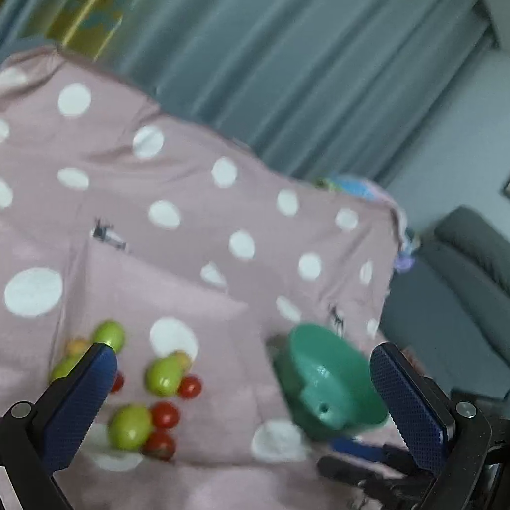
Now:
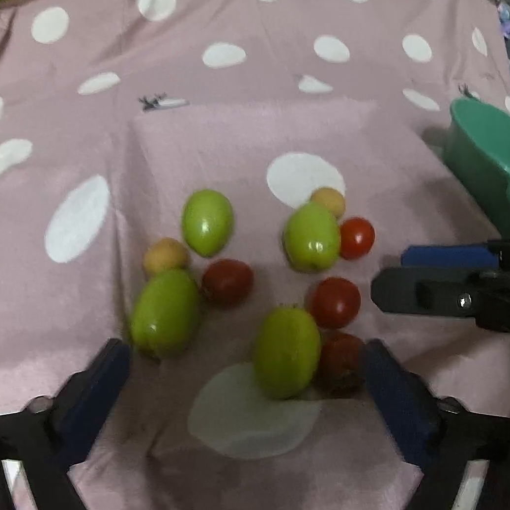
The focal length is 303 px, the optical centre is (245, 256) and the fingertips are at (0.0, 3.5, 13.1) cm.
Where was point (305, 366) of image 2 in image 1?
[138, 438]
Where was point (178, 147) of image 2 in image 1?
[107, 279]
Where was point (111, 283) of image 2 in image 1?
[49, 347]
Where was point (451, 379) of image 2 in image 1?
[224, 474]
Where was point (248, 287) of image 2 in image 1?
[120, 386]
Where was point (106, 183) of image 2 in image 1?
[62, 283]
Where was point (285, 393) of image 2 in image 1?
[125, 446]
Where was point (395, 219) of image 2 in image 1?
[221, 385]
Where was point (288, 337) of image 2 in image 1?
[135, 420]
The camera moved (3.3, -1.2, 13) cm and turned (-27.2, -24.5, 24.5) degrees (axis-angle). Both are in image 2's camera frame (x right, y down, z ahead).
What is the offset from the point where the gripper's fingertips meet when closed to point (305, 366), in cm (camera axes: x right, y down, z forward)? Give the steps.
Same point in image 1: (138, 438)
Lens distortion: too large to triangulate
Estimated depth ≈ 13.2 cm
Right of the camera ≈ 2.8 cm
Down from the camera ≈ 5.1 cm
Offset = (right, down, depth) − fingertips = (2.8, 5.1, 13.2) − (0.0, 3.5, 13.1) = (2.8, 1.6, 0.1) cm
Between the fingers? maybe
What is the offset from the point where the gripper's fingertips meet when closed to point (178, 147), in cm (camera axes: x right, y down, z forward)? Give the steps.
Same point in image 1: (107, 279)
Lens distortion: too large to triangulate
Estimated depth ≈ 25.1 cm
Right of the camera ≈ -5.9 cm
Down from the camera ≈ -9.6 cm
Offset = (right, down, depth) − fingertips = (-5.9, -9.6, 25.1) − (0.0, 3.5, 13.1) = (-5.9, -13.1, 12.0) cm
Between the fingers? no
